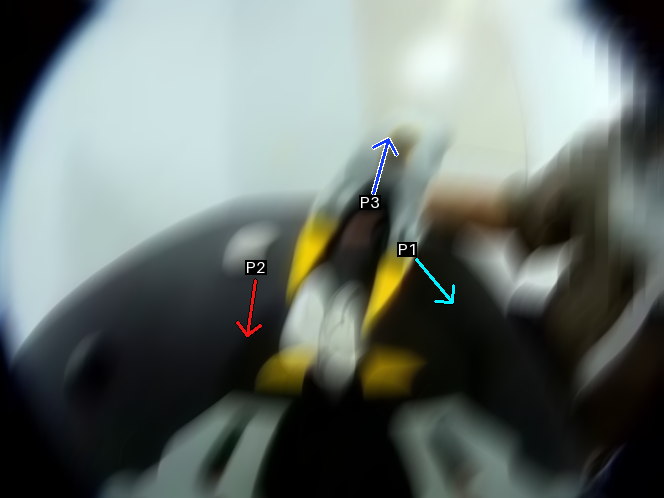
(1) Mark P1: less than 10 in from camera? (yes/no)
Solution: Yes.
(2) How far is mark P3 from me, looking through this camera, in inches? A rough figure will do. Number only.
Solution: 7
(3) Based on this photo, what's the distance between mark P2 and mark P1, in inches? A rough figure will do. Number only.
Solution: 7
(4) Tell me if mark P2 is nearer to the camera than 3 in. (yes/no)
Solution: No.
